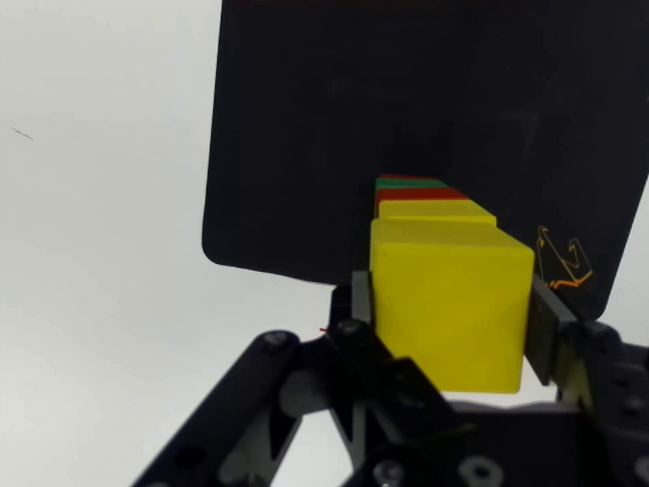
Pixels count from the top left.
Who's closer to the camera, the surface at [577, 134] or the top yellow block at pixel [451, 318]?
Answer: top yellow block at pixel [451, 318]
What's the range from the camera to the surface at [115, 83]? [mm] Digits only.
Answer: 420
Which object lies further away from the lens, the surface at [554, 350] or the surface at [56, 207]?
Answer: surface at [56, 207]
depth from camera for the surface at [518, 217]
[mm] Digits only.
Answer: 410
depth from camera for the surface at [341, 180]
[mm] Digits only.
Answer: 416
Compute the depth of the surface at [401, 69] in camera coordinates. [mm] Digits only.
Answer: 391
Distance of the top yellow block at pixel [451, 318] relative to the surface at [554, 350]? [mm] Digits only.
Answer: 34
